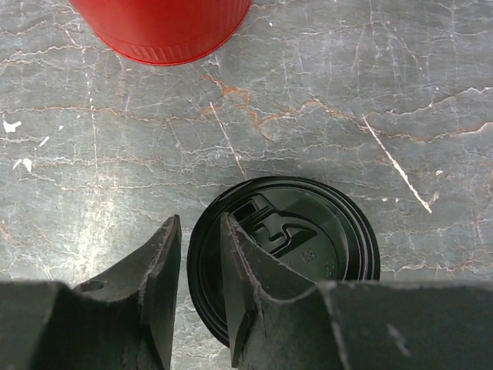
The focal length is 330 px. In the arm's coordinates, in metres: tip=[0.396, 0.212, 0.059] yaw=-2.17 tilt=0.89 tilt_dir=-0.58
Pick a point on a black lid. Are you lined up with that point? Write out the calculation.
Black lid: pixel (299, 217)
Where the gripper would land, going straight down: (201, 219)
Error right in the picture: about 0.051 m
Error up in the picture: about 0.000 m
Picture right, in the arm's axes = (cos(yaw), sin(yaw)) = (cos(-2.17), sin(-2.17)) = (-0.564, -0.826)
Picture up, in the arm's axes = (-sin(yaw), cos(yaw)) = (0.826, -0.564)
Move = error right * picture right + error up * picture up = 0.051 * (-0.564, -0.826) + 0.000 * (0.826, -0.564) = (-0.029, -0.042) m
Goal = tip + move = (0.396, 0.212) + (-0.029, -0.042) = (0.367, 0.170) m
Distance to move = sqrt((-0.029)^2 + (-0.042)^2) = 0.051 m
Lined up (within 0.02 m)? 0.051 >= 0.02, so no
